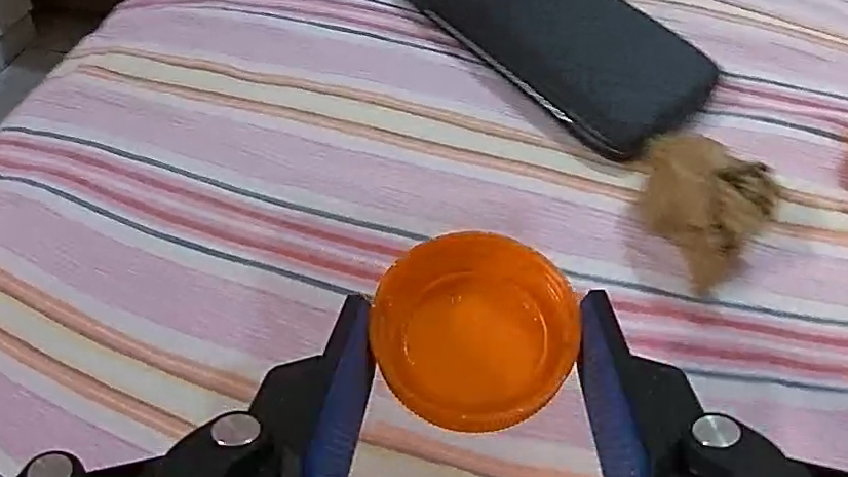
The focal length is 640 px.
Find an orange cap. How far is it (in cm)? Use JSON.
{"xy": [474, 329], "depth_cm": 11.5}
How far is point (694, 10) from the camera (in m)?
0.320
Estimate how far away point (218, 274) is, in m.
0.195
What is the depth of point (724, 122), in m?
0.271
